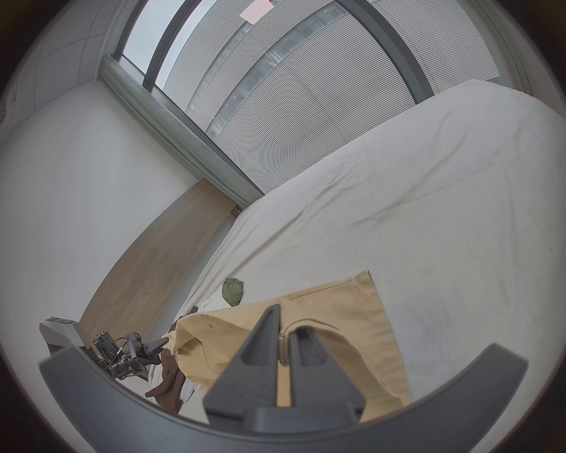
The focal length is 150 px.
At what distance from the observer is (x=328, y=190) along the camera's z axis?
51.8cm

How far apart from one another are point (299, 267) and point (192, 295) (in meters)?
0.743

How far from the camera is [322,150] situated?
3.117 ft

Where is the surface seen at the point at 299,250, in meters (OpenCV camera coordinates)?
(0.045, 0.060, 0.399)

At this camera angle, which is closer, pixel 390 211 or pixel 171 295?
pixel 390 211

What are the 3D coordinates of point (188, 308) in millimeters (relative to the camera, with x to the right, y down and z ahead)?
(-479, 409, 651)

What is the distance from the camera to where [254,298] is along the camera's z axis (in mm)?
389

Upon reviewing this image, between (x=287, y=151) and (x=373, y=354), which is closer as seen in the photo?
(x=373, y=354)

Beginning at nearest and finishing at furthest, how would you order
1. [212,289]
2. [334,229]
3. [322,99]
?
[334,229], [212,289], [322,99]

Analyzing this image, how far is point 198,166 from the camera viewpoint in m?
1.113

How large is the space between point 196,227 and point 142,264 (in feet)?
1.489

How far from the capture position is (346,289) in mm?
231

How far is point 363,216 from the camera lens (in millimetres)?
315

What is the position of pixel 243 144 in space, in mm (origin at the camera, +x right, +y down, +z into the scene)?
(-298, -644, 1078)

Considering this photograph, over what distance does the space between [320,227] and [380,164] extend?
277 mm

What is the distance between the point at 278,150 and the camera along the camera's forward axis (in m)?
1.044

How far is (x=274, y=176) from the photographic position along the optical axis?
3.923 ft

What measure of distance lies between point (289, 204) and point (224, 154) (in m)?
0.873

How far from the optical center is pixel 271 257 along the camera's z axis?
1.566ft

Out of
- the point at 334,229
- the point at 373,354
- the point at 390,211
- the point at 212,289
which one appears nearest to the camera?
the point at 373,354

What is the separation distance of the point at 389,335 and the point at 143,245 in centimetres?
117.9

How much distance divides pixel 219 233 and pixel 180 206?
37.7 cm

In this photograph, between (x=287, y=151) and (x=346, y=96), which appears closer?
(x=346, y=96)
